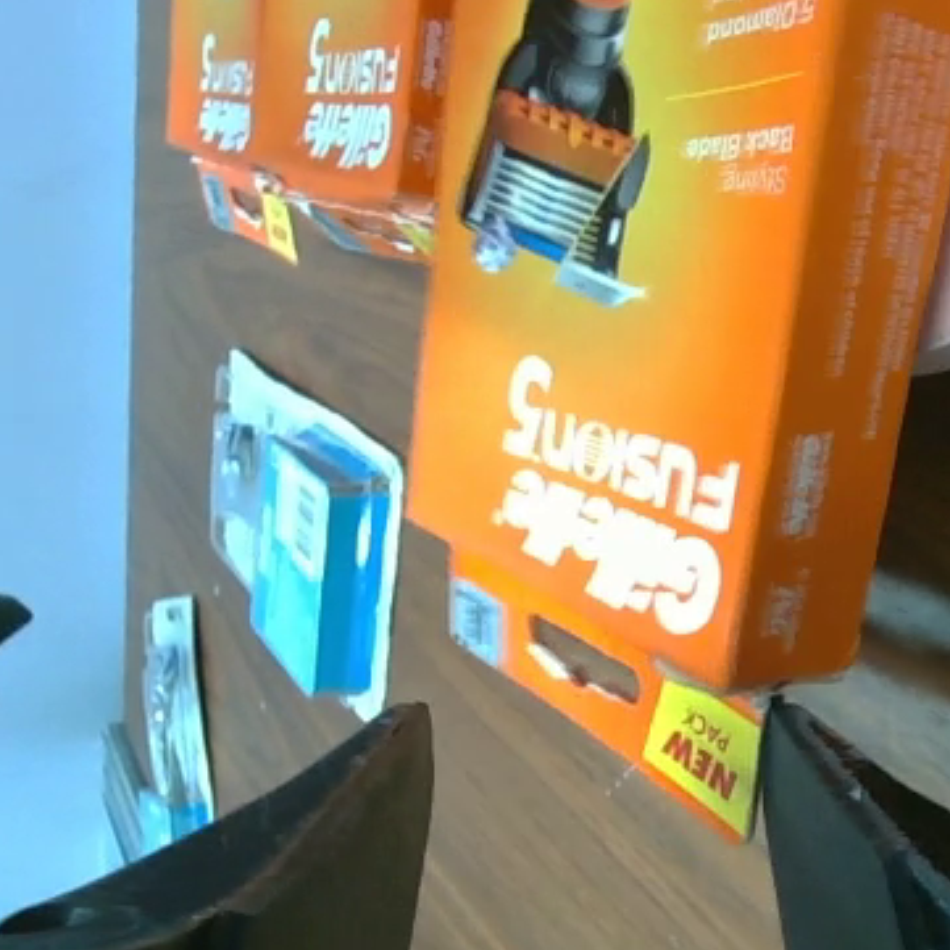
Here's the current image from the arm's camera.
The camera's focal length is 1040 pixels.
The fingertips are 6.6 cm off the work surface.
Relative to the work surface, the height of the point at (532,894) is 0.0 cm.
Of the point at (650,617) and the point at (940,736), the point at (650,617) is higher.
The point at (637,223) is 5.4 cm above the work surface.
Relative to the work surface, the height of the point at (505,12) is 5.4 cm.
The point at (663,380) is 5.5 cm above the work surface.
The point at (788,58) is 5.4 cm above the work surface.
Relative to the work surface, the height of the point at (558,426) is 5.5 cm.
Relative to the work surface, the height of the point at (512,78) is 5.4 cm.
